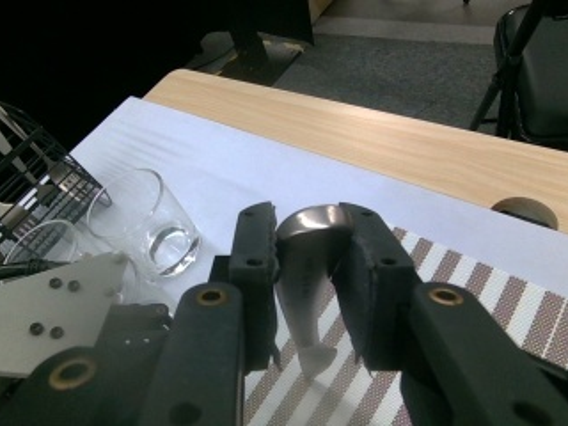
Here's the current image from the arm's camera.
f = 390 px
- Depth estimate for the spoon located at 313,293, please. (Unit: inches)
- approx. 4.9 in
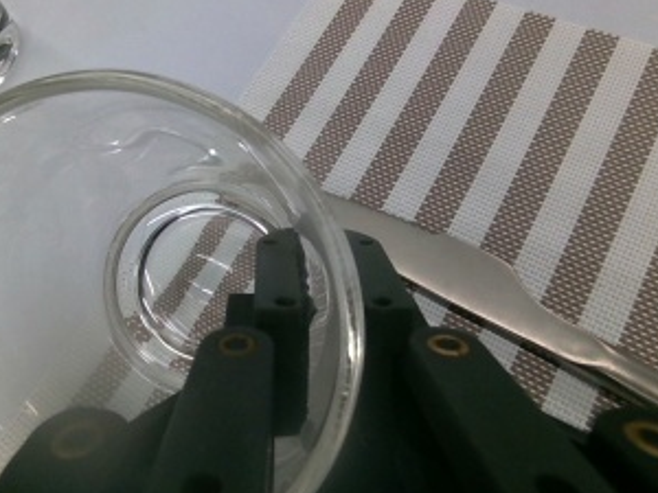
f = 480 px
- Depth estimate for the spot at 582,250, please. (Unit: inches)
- approx. 6.2 in
